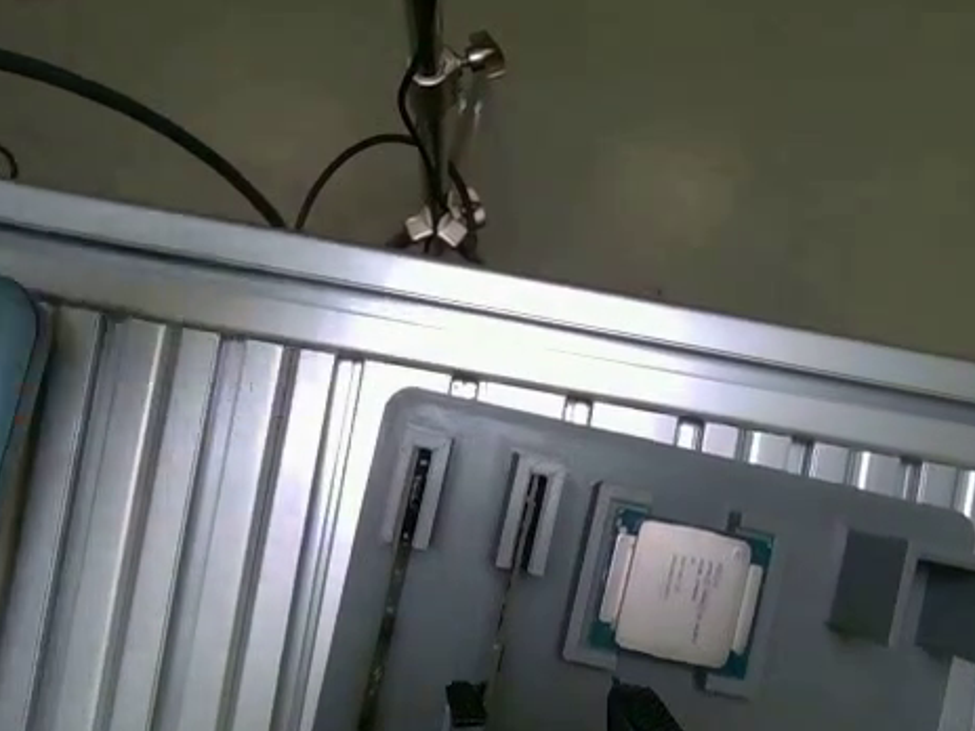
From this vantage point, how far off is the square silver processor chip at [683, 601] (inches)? 10.3 inches
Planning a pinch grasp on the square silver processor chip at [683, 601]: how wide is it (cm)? 4.8 centimetres
